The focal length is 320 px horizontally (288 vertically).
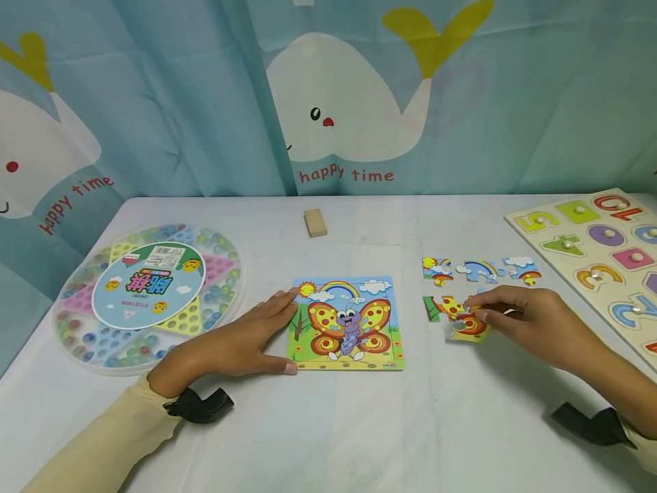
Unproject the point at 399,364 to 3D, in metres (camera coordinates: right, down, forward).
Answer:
(0.087, 0.162, 0.405)

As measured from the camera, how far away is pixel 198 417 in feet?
1.12

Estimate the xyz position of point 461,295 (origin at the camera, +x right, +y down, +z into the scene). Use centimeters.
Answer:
(18.7, 7.7, 46.5)

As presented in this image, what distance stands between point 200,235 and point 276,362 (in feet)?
0.95

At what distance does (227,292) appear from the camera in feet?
1.57

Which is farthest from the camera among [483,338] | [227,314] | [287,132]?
[287,132]

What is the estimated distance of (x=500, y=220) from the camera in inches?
22.11

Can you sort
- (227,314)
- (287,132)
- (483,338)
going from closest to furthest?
1. (483,338)
2. (227,314)
3. (287,132)

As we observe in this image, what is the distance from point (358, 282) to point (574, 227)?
1.200 ft

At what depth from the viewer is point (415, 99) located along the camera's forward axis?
445mm

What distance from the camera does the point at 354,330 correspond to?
439 millimetres

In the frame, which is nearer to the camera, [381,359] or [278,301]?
[381,359]

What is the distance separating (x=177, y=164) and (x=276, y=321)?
388mm

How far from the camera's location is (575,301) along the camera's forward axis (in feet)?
1.49

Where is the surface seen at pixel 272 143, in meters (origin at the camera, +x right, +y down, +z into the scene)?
(-0.094, -0.190, 0.535)

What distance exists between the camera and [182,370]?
1.061ft

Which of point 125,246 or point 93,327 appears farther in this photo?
point 125,246

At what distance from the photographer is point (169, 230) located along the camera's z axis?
1.880 feet

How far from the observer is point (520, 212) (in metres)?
0.57

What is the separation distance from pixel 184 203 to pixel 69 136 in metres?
0.21

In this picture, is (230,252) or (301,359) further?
(230,252)

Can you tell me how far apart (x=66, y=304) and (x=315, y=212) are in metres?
0.42

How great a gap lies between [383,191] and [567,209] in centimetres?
30.7
